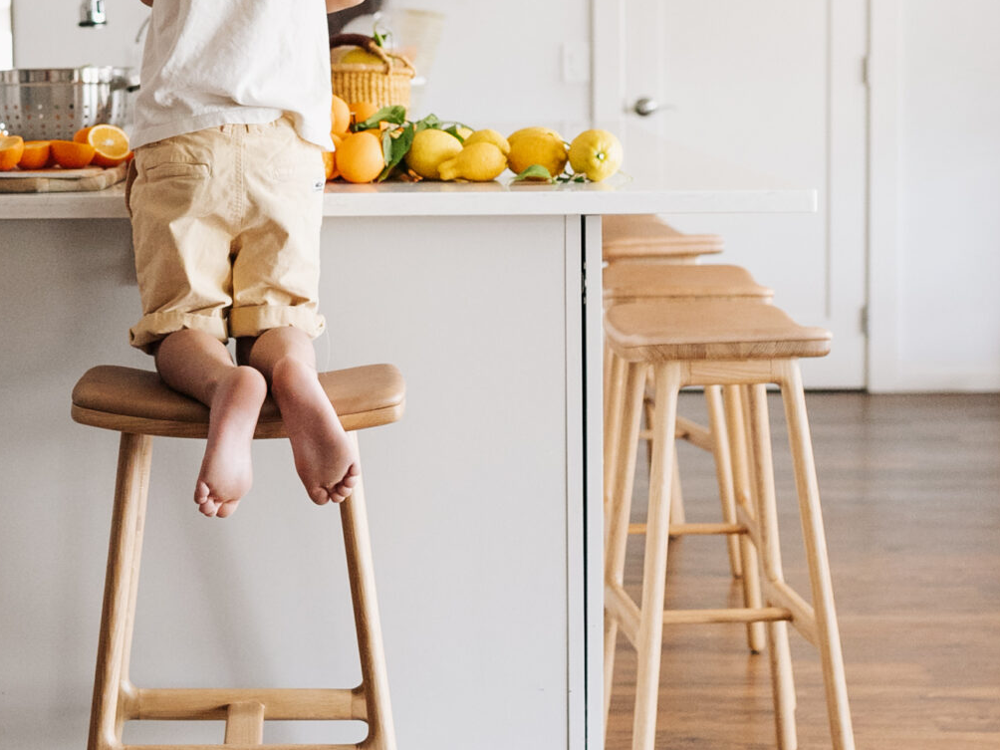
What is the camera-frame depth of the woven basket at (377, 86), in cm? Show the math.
Opposite edges: (330, 82), (411, 82)
Real span across the view ≈ 11.0 cm
Span in the image = 411 - 330 = 81 px
Focal length ≈ 1980 px
Distance = focal length × real span / span in the image = 1980 × 11.0 / 81 = 268.9 cm
